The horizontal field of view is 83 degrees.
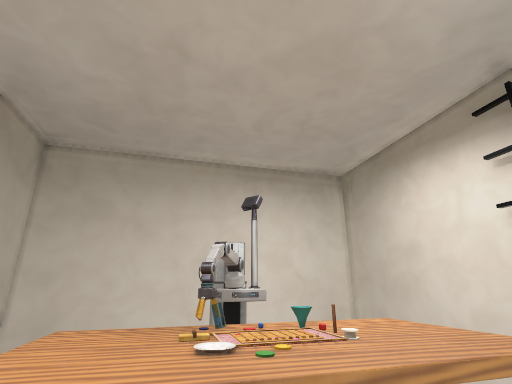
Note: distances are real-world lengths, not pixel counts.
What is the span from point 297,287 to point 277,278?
11.71 inches

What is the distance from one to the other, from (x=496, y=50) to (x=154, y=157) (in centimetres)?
355.0

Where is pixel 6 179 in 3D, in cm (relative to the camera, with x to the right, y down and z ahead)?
(-236.1, -11.8, 273.7)

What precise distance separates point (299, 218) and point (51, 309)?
3.068m

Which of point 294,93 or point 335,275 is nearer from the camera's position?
point 294,93

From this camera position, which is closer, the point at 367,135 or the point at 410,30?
the point at 410,30

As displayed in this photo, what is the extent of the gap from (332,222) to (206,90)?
8.745 feet

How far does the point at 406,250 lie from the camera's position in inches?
123.23

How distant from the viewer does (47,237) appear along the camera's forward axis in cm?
318.0

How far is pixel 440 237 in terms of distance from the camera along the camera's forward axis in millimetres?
2745

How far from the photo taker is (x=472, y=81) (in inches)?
95.19

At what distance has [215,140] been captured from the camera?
3.379 m

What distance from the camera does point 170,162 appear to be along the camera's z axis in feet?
12.533

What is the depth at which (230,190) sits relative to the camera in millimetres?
3937

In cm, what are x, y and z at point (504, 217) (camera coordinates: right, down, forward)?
(191.4, 19.6, 222.7)

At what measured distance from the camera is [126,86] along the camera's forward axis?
2.458 m

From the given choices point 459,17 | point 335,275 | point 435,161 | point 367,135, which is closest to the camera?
point 459,17

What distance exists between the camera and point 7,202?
278.4 centimetres

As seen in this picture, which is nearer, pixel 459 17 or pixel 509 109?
pixel 459 17

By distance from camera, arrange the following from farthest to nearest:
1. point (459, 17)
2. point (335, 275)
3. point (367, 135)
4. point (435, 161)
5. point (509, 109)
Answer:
point (335, 275) > point (367, 135) > point (435, 161) > point (509, 109) > point (459, 17)

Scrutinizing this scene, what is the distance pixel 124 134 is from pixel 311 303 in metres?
3.089

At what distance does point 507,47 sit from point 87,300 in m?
4.357

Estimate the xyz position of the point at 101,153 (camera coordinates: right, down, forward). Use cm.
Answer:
(-192.8, -48.0, 360.8)
